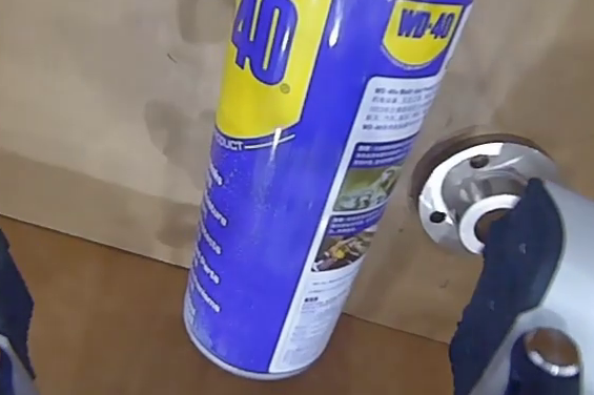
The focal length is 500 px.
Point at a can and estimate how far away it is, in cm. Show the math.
Position in the image: (307, 119)
Endpoints: (229, 46), (437, 91)
Size in pixels = √((437 − 229)² + (91 − 46)²) = 213 px
Actual size ≈ 5.8 cm
Depth = focal length × actual size ÷ size in pixels = 500 × 5.8 ÷ 213 = 13.6 cm
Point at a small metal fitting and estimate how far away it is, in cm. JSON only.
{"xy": [472, 187], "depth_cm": 19.1}
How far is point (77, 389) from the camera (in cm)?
18.9
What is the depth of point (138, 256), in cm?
25.0
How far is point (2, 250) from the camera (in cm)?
10.7
